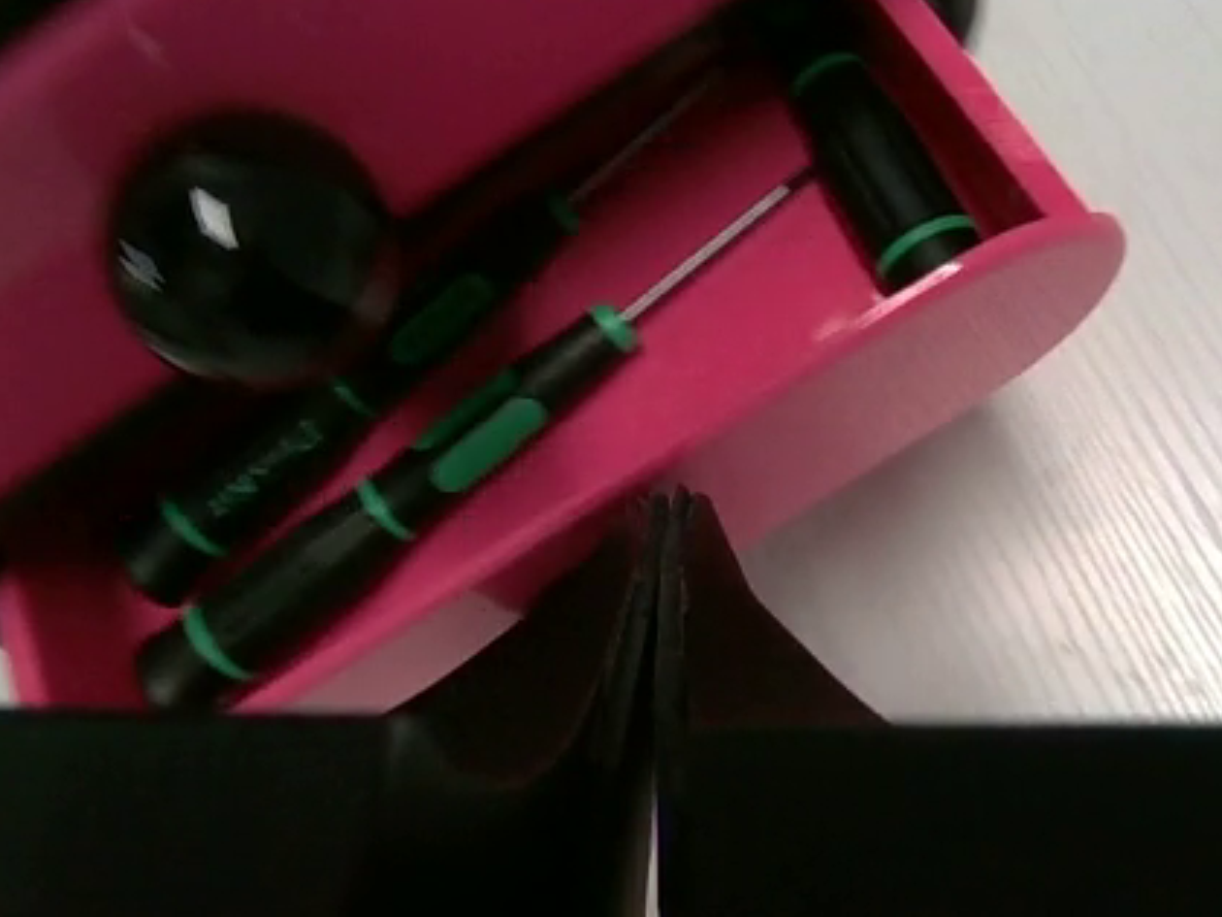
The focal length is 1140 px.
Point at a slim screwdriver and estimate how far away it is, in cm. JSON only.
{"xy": [242, 493], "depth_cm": 18.1}
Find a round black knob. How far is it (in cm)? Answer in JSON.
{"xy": [257, 275], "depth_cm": 11.7}
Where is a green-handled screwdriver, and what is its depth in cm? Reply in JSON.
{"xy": [333, 557], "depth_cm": 17.3}
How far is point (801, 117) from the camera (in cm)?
18.1
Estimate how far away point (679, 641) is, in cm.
9.3
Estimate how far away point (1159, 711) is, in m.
0.22
